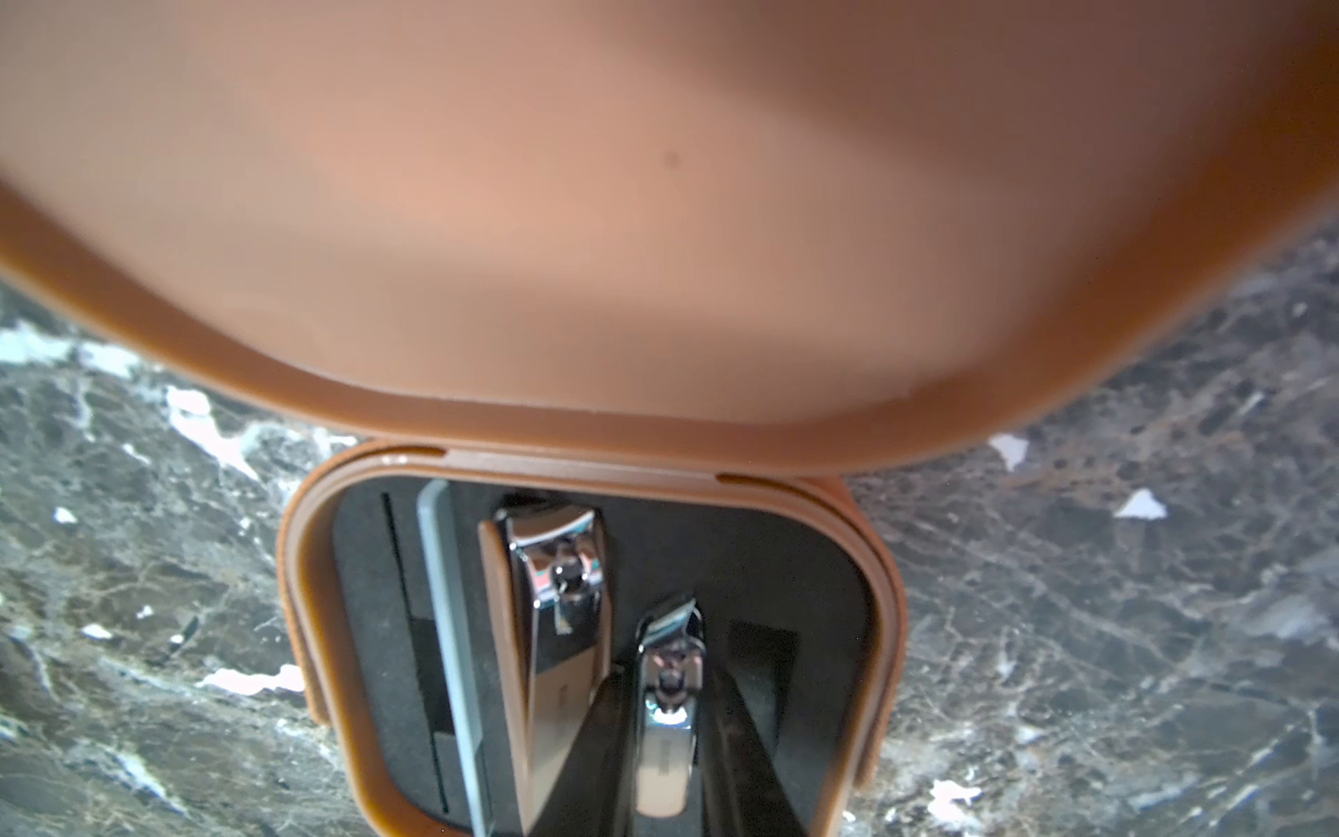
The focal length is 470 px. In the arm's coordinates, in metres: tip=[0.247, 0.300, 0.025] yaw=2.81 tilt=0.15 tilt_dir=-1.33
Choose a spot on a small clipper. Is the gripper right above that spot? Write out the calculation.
Small clipper: pixel (666, 716)
Spot straight below the gripper: (666, 697)
Error right in the image ≈ 0.001 m
Error up in the image ≈ 0.003 m
Image right, in the arm's axes = (cos(yaw), sin(yaw)) = (cos(2.81), sin(2.81)) = (-0.946, 0.326)
Image up, in the arm's axes = (-sin(yaw), cos(yaw)) = (-0.326, -0.946)
Move = error right × image right + error up × image up = 0.001 × (-0.946, 0.326) + 0.003 × (-0.326, -0.946) = (-0.002, -0.003) m
Target = tip + move = (0.247, 0.300) + (-0.002, -0.003) = (0.245, 0.297) m
Length of the move = √((-0.002)² + (-0.003)²) = 0.004 m
Lined up (within 0.02 m)? 0.004 < 0.02, so yes
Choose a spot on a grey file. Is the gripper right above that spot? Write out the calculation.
Grey file: pixel (449, 614)
Spot straight below the gripper: (666, 697)
Error right in the image ≈ -0.040 m
Error up in the image ≈ 0.020 m
Image right, in the arm's axes = (cos(yaw), sin(yaw)) = (cos(2.81), sin(2.81)) = (-0.946, 0.326)
Image up, in the arm's axes = (-sin(yaw), cos(yaw)) = (-0.326, -0.946)
Move = error right × image right + error up × image up = -0.040 × (-0.946, 0.326) + 0.020 × (-0.326, -0.946) = (0.031, -0.032) m
Target = tip + move = (0.247, 0.300) + (0.031, -0.032) = (0.278, 0.268) m
Length of the move = √(0.031² + (-0.032)²) = 0.045 m
Lined up (within 0.02 m)? 0.045 ≥ 0.02, so no
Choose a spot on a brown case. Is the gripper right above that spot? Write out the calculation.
Brown case: pixel (887, 614)
Spot straight below the gripper: (666, 697)
Error right in the image ≈ 0.037 m
Error up in the image ≈ 0.027 m
Image right, in the arm's axes = (cos(yaw), sin(yaw)) = (cos(2.81), sin(2.81)) = (-0.946, 0.326)
Image up, in the arm's axes = (-sin(yaw), cos(yaw)) = (-0.326, -0.946)
Move = error right × image right + error up × image up = 0.037 × (-0.946, 0.326) + 0.027 × (-0.326, -0.946) = (-0.044, -0.013) m
Target = tip + move = (0.247, 0.300) + (-0.044, -0.013) = (0.203, 0.287) m
Length of the move = √((-0.044)² + (-0.013)²) = 0.046 m
Lined up (within 0.02 m)? 0.046 ≥ 0.02, so no
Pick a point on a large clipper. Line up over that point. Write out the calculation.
Large clipper: pixel (557, 625)
Spot straight below the gripper: (666, 697)
Error right in the image ≈ -0.018 m
Error up in the image ≈ 0.022 m
Image right, in the arm's axes = (cos(yaw), sin(yaw)) = (cos(2.81), sin(2.81)) = (-0.946, 0.326)
Image up, in the arm's axes = (-sin(yaw), cos(yaw)) = (-0.326, -0.946)
Move = error right × image right + error up × image up = -0.018 × (-0.946, 0.326) + 0.022 × (-0.326, -0.946) = (0.010, -0.027) m
Target = tip + move = (0.247, 0.300) + (0.010, -0.027) = (0.257, 0.273) m
Length of the move = √(0.010² + (-0.027)²) = 0.029 m
Already lined up (within 0.02 m)? 0.029 ≥ 0.02, so no
